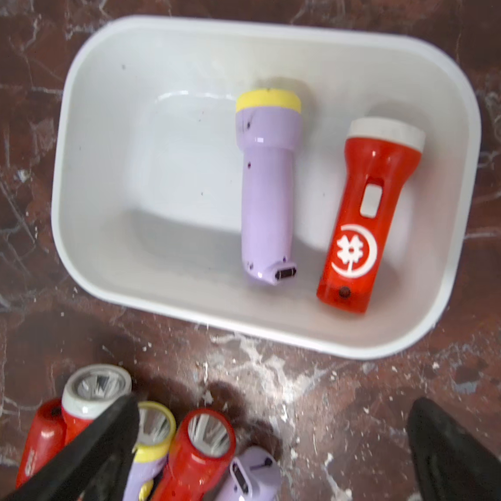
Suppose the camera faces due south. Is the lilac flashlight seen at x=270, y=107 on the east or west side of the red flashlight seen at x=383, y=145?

east

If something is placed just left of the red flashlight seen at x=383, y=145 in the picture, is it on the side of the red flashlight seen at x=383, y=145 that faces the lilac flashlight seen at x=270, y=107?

yes

